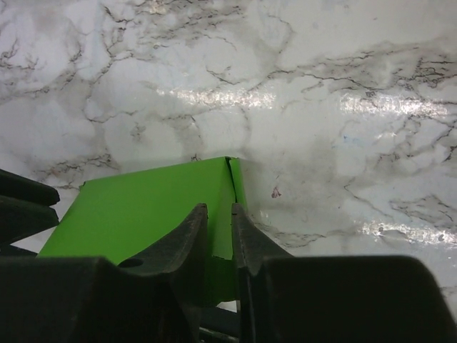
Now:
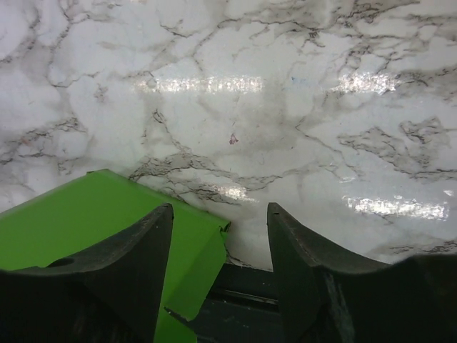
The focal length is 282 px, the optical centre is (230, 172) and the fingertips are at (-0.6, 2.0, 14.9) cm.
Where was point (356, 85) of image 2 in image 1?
[414, 150]
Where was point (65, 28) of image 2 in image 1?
[106, 65]
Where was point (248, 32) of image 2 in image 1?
[300, 85]
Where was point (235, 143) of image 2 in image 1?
[277, 197]
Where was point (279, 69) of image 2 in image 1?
[331, 126]
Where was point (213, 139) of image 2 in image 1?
[253, 191]
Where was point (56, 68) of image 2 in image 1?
[93, 103]
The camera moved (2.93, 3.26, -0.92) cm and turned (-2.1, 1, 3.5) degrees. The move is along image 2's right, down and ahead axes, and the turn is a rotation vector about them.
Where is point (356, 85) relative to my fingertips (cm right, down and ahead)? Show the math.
Match in image 1: (414, 150)
Lens distortion: small
Corrected for the turn = (414, 150) rotated by (2.1, -1, -3.5) degrees = (406, 129)
Disparity in x = 406 - 356 = 50 px
Pixels from centre = 406 - 230 = 176 px
Depth = (focal length × move right - pixels from centre × move ahead) / disparity = (282 × 2.93 - 176 × (-0.92)) / 50 = (826.26 - (-161.92)) / 50 = 988.18 / 50 = 19.8 cm
Right of the camera ≈ 9.0 cm
Down from the camera ≈ -6.2 cm
From the fingertips = (right, down, depth) - fingertips = (9.0, -6.2, 19.8) - (-0.6, 2.0, 14.9) = (9.6, -8.2, 4.9) cm
Between the fingers? no
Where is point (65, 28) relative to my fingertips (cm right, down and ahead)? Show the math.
Match in image 1: (106, 65)
Lens distortion: small
Corrected for the turn = (106, 65) rotated by (2.1, -1, -3.5) degrees = (91, 60)
Disparity in y = 60 - 28 = 32 px
Pixels from centre = 60 - 172 = -112 px
Depth = (focal length × move down - pixels from centre × move ahead) / disparity = (282 × 3.26 - (-112) × (-0.92)) / 32 = (919.32 - 103.04) / 32 = 816.28 / 32 = 25.5 cm
Right of the camera ≈ -15.2 cm
Down from the camera ≈ -13.2 cm
From the fingertips = (right, down, depth) - fingertips = (-15.2, -13.2, 25.5) - (-0.6, 2.0, 14.9) = (-14.6, -15.2, 10.6) cm
Between the fingers? no
